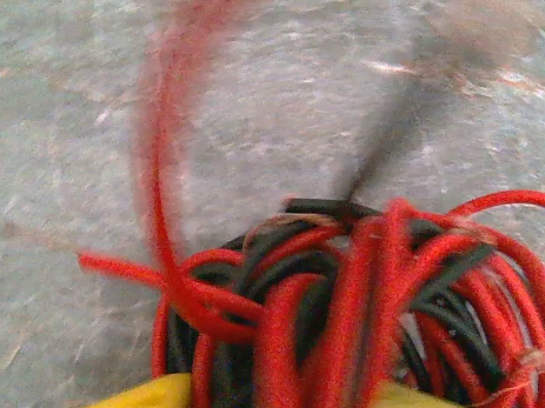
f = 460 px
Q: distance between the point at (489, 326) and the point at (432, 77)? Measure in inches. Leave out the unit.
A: 2.9
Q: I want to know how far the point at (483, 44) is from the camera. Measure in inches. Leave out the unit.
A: 5.4
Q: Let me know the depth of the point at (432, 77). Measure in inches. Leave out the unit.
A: 5.2
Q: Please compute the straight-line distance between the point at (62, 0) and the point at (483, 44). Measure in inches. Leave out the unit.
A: 4.5
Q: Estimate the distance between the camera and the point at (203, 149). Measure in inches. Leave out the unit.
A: 4.5
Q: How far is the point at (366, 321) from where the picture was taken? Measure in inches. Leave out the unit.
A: 2.6
